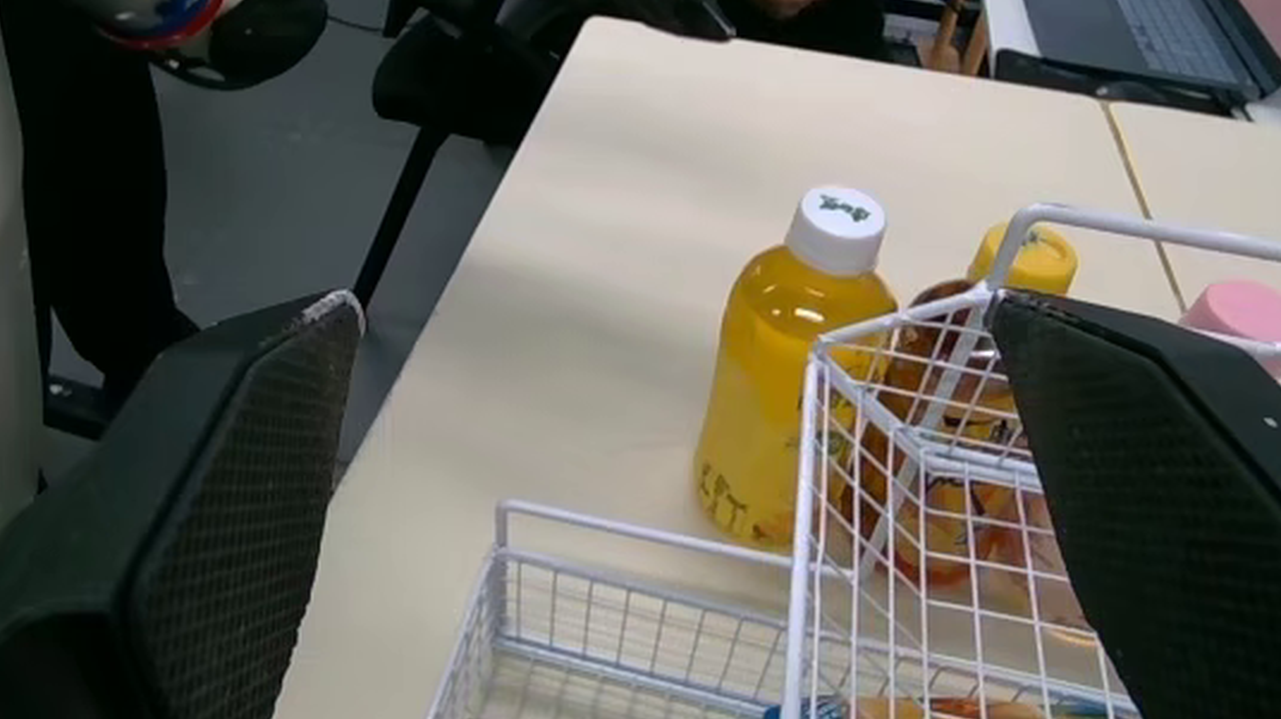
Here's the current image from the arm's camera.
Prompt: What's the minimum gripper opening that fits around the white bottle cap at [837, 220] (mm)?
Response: 29

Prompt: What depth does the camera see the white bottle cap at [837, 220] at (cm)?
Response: 29.9

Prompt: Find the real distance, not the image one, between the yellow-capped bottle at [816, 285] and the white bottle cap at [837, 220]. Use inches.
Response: 0.9

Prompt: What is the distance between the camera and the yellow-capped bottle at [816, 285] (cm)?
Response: 30.9

